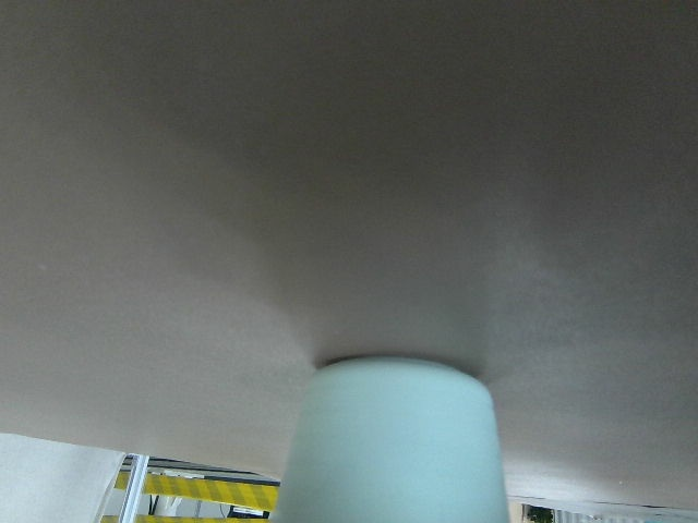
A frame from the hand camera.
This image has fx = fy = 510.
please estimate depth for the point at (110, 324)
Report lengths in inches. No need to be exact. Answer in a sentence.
The range from the camera to the point at (110, 324) is 6 inches.

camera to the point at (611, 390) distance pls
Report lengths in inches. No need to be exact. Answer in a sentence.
Looking through the camera, the point at (611, 390) is about 6 inches away.

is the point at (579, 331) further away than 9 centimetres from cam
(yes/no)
yes

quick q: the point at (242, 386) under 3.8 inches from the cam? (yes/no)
no

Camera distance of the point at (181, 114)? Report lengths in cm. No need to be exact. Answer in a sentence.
The camera is separated from the point at (181, 114) by 6 centimetres.

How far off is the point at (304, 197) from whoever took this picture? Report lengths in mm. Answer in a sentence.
The range from the camera to the point at (304, 197) is 74 millimetres.

